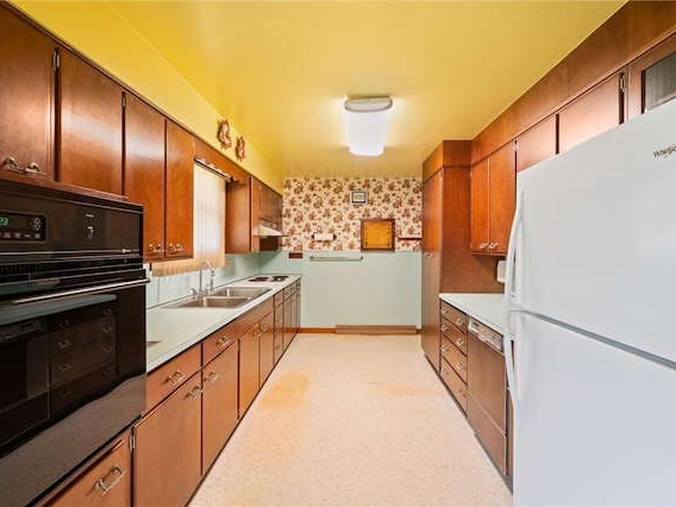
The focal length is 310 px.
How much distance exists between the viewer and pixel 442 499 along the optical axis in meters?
1.73

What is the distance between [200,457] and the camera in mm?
1746

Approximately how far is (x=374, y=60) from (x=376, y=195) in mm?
3404

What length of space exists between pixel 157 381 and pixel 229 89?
1.90 m

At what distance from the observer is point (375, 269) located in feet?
16.8

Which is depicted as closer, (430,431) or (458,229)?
(430,431)

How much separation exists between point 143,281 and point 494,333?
1.81 meters

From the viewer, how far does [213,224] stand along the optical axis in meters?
3.23

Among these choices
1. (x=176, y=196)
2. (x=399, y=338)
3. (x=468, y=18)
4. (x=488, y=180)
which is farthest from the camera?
(x=399, y=338)

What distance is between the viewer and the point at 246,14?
1.49m

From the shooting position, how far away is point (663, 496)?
0.66 m

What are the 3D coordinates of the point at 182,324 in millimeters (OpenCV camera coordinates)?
(-889, 406, 1842)

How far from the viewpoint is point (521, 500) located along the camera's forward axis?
4.07ft

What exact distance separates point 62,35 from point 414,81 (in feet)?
5.83

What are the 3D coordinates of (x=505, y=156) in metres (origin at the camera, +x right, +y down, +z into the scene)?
(1.38, -0.80, 2.53)

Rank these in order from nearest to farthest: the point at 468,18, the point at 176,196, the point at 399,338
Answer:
the point at 468,18 < the point at 176,196 < the point at 399,338

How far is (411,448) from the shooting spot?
2.17 meters

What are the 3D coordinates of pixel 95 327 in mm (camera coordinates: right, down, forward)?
(-672, 207, 900)

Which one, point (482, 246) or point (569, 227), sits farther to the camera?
point (482, 246)

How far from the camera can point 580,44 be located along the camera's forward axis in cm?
164

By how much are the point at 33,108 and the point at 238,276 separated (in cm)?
323

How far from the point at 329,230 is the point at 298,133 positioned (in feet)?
7.44

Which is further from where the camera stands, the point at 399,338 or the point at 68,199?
the point at 399,338
